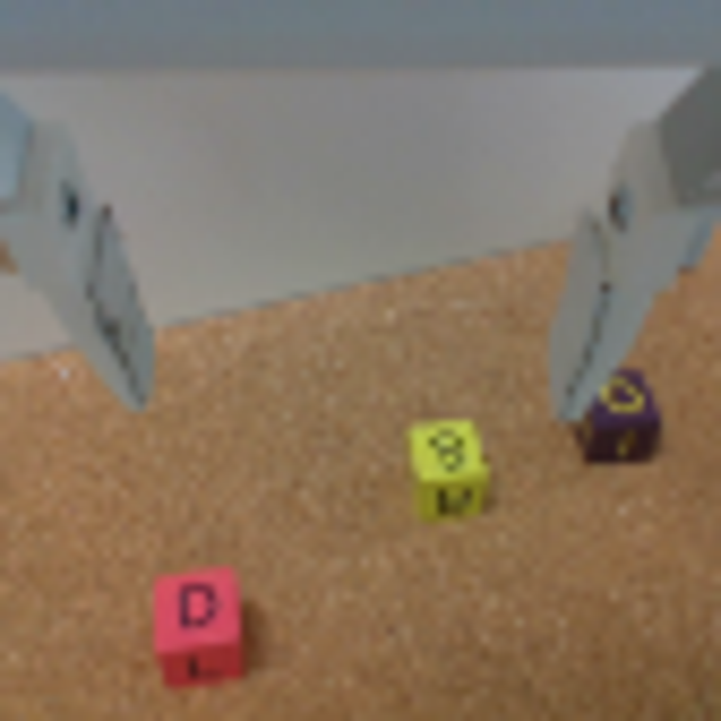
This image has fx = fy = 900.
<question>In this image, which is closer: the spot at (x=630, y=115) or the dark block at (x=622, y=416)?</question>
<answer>the dark block at (x=622, y=416)</answer>
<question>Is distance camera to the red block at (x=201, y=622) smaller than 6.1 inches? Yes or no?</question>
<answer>no</answer>
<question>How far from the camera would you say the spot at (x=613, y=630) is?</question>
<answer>16.4 inches</answer>
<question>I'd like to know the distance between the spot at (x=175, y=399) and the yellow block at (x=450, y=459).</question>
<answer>6.5 inches</answer>
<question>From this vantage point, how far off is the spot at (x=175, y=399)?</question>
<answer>20.1 inches</answer>
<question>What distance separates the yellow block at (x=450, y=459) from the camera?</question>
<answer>17.5 inches</answer>
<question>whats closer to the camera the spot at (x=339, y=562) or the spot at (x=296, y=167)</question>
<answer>the spot at (x=339, y=562)</answer>
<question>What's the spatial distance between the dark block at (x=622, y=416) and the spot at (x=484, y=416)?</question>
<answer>3.0 inches</answer>
